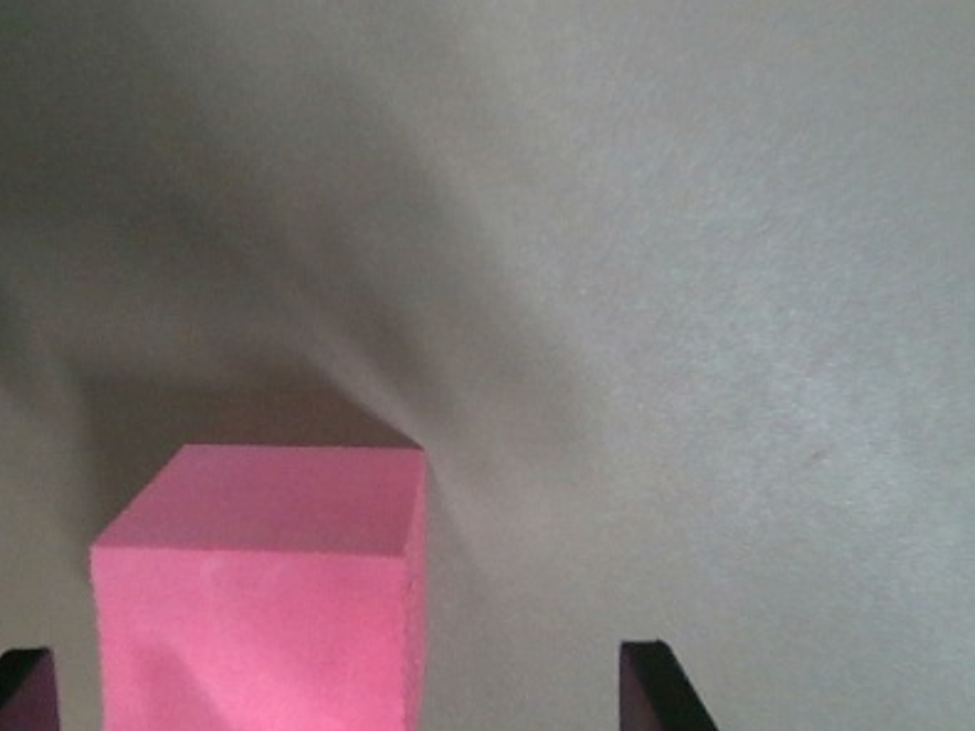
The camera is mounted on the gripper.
Input: How far off is the single red cube at column 262, row 668 from the hand's fingertips, in centimetres? Just the number.
Output: 2.3
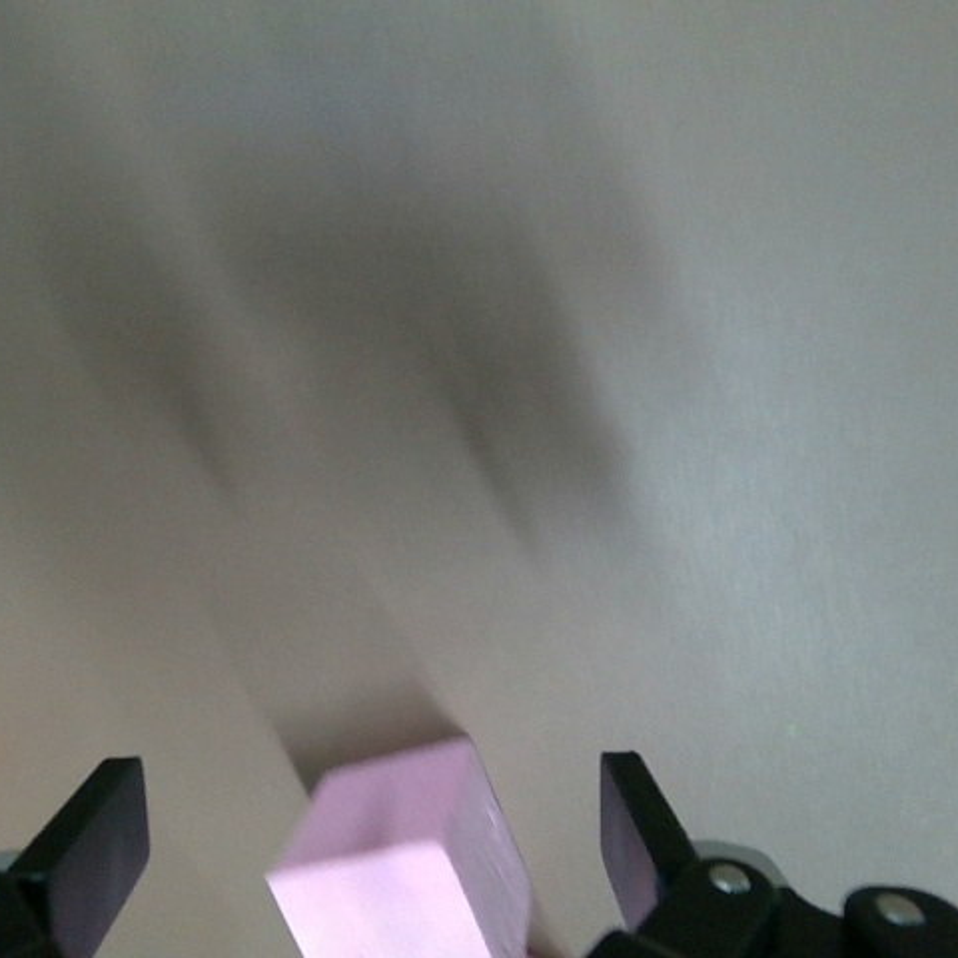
Input: How far off is the pink cube at column 404, row 859 from the hand's fingertips, in centimetres? Just the number.
Output: 8.3
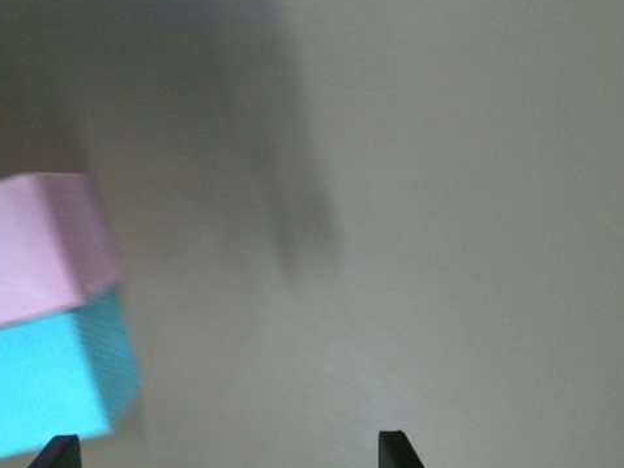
Input: How far off is the light blue cube at column 33, row 390 from the hand's fingertips, in centimetres? Just the number.
Output: 10.1
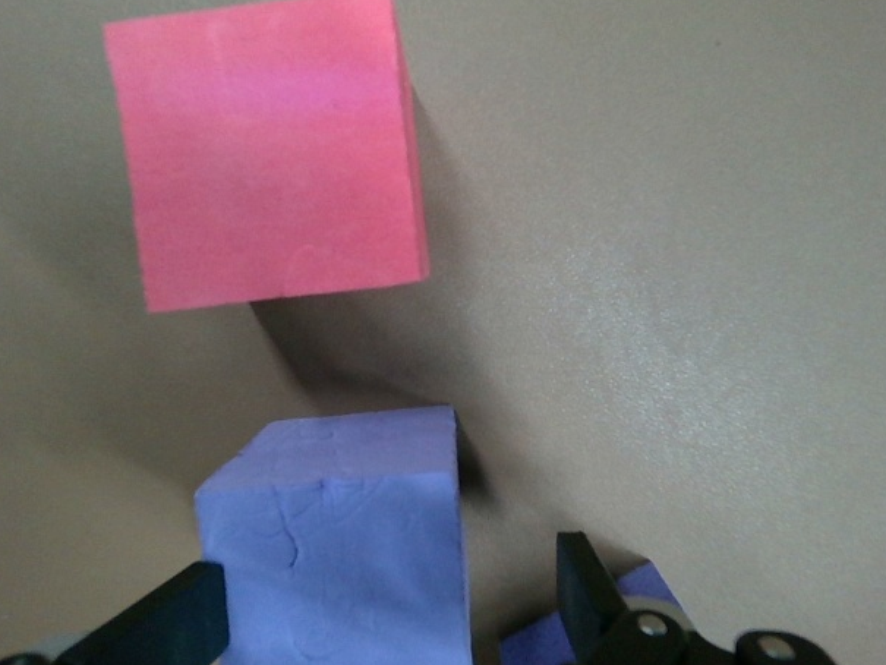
Input: How far off is the red block at column 264, row 142 from the hand's fingertips, in centimetres? Just the number.
Output: 11.3
